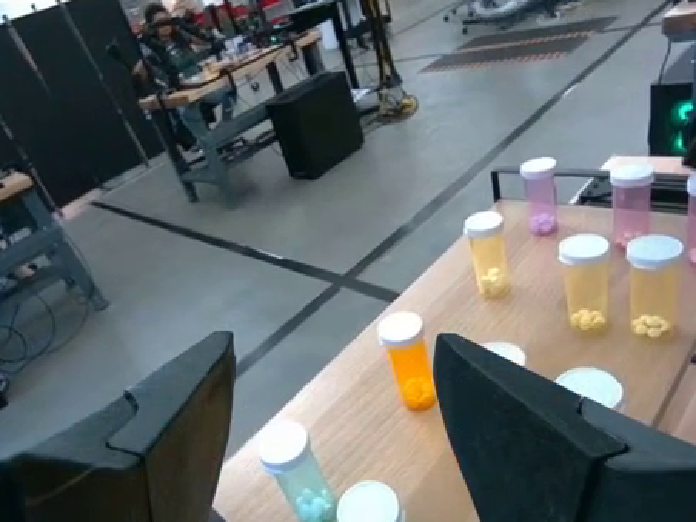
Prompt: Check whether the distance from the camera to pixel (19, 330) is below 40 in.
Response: Nope.

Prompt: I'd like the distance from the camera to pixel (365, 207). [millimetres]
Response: It's about 2803 mm away.

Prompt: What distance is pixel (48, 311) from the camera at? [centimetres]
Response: Roughly 282.3 cm from the viewpoint.

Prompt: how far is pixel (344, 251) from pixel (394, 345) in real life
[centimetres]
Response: I get 218.2 cm.

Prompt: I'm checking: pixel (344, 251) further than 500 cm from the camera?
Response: Nope.

